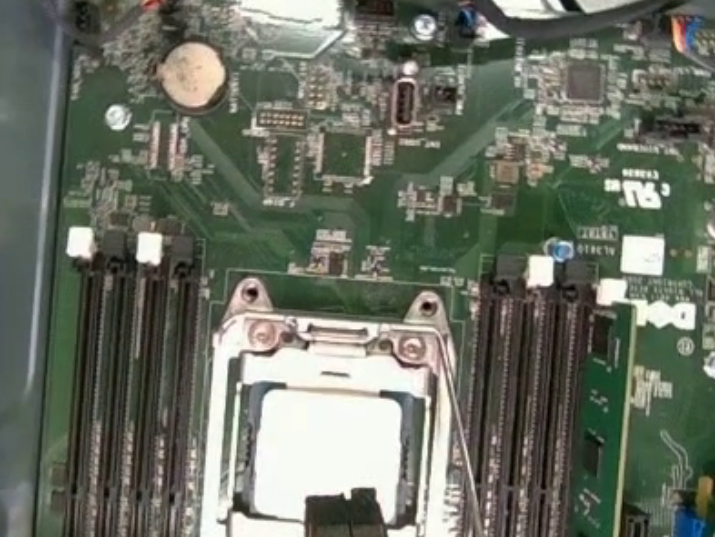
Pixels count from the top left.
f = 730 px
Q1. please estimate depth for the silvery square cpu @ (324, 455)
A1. Approximately 0.221m.

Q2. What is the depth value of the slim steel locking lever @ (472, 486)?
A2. Approximately 0.231m.

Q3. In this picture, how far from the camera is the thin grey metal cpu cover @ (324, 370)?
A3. Approximately 0.221m.

